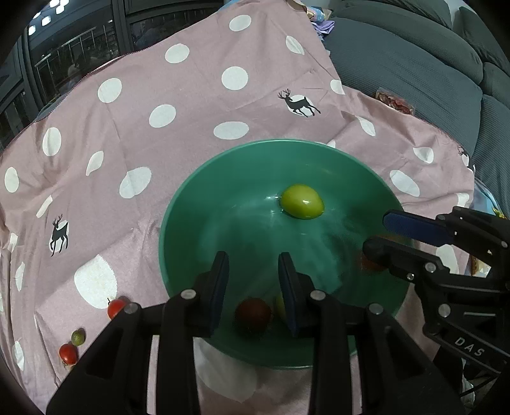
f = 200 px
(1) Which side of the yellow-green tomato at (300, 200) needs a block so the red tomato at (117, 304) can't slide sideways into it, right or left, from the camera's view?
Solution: Left.
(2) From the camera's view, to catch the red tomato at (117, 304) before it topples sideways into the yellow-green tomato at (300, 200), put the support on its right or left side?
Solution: Right.
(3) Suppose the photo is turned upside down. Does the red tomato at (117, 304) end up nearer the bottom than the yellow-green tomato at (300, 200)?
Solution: No.
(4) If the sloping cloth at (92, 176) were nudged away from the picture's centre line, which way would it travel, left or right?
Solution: Left.
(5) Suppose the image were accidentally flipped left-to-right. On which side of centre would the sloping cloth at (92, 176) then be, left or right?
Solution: Right.
